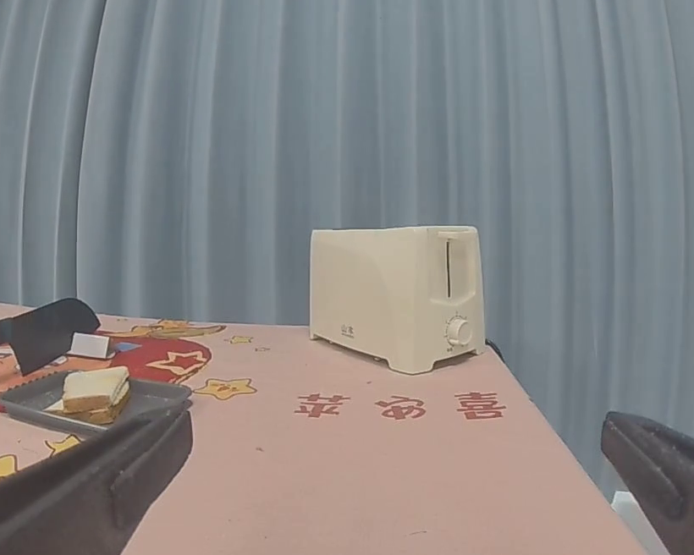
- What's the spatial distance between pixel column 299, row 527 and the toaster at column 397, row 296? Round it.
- approximately 0.29 m
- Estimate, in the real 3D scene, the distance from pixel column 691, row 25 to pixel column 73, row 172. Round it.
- approximately 2.04 m
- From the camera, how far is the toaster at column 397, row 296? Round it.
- approximately 0.48 m
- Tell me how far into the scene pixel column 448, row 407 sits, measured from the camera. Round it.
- approximately 0.38 m
